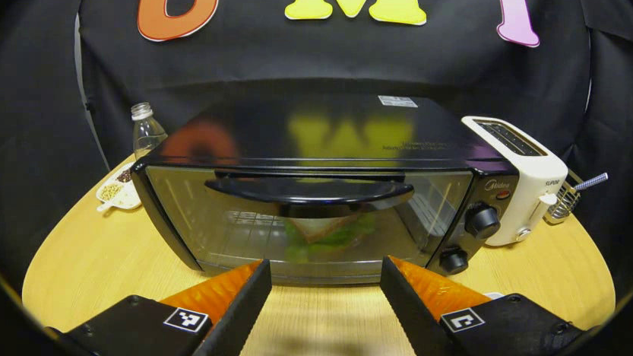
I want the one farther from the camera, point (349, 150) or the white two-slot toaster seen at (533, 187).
The white two-slot toaster seen at (533, 187).
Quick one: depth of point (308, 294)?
About 26.6 cm.
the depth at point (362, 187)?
About 14.9 cm.
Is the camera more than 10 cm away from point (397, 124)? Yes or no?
Yes.
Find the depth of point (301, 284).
About 27.6 cm.
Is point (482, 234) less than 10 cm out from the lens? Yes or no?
No.
